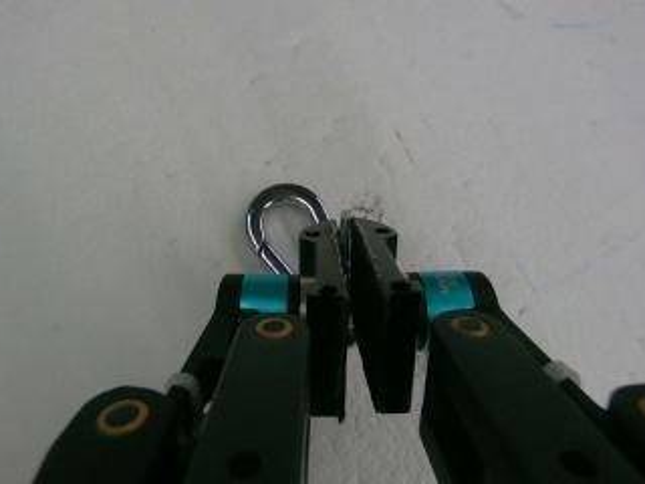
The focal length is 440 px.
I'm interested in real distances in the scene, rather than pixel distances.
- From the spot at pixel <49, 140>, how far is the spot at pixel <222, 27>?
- Around 6.3 centimetres.
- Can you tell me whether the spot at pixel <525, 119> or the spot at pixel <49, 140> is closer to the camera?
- The spot at pixel <49, 140>.
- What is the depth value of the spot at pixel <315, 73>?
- Around 14.1 centimetres.
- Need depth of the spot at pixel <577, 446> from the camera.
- Around 4.8 centimetres.
